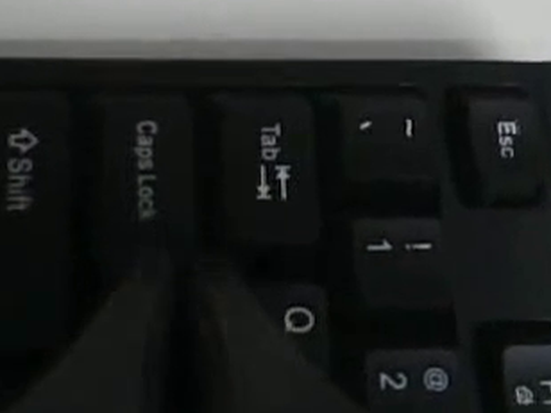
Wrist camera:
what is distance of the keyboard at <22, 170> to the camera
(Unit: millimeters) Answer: 127 mm
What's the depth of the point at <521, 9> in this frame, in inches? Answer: 6.9 in
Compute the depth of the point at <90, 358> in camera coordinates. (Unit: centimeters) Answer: 8.8 cm
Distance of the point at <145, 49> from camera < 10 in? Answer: yes
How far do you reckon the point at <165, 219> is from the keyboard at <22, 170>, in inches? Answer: 0.9 in
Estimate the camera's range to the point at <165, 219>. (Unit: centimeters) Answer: 13.0 cm
